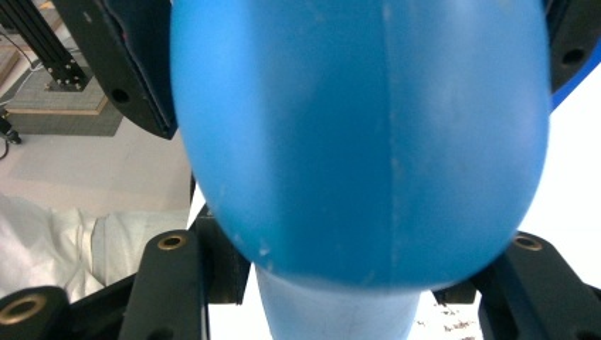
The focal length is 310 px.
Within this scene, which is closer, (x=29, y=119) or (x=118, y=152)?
(x=118, y=152)

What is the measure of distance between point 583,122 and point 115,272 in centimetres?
60.7

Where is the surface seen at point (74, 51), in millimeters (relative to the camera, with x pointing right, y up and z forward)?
(-1116, 584, 1511)

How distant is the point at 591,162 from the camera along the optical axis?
1.103 ft

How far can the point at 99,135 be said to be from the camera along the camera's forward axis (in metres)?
1.235

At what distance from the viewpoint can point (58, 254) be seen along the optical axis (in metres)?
0.343

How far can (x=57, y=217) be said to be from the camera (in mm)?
402

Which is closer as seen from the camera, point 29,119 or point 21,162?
point 21,162

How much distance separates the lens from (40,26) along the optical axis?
1183mm

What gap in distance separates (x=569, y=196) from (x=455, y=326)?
192 millimetres

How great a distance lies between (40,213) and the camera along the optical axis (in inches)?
14.92

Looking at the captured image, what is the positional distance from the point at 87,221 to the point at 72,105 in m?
1.150

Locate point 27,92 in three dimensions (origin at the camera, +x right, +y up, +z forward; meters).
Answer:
(-1.197, 0.338, 1.345)

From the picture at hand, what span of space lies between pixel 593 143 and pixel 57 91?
1748 millimetres

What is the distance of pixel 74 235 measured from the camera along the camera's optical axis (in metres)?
0.388

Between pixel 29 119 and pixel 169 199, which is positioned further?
pixel 29 119

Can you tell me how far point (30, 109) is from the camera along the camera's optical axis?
128.5 cm

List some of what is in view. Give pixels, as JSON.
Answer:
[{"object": "bottle", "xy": [355, 142]}]
